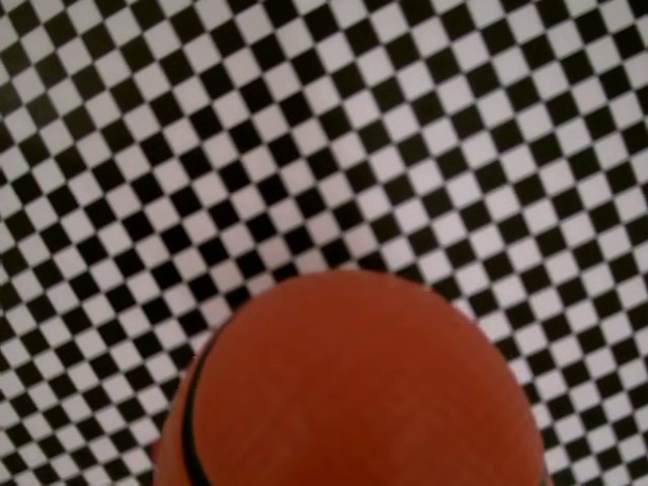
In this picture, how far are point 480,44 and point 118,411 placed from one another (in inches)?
4.55

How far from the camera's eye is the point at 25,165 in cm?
7.6

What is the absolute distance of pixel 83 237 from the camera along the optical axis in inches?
3.08

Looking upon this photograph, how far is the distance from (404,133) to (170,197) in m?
0.052

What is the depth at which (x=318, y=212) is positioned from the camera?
3.00 inches

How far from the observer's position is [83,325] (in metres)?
0.082

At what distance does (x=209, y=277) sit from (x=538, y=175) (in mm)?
74

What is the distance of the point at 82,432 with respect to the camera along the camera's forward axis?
88mm

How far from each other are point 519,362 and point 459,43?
0.071 m

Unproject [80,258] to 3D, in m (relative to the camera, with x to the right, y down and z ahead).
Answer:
(-0.054, 0.002, 0.079)

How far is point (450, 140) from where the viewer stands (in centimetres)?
7.3

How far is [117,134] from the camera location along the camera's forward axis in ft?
0.244

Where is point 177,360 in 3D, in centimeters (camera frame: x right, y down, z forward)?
(-3.4, 2.7, 8.3)

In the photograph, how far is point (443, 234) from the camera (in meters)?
0.076
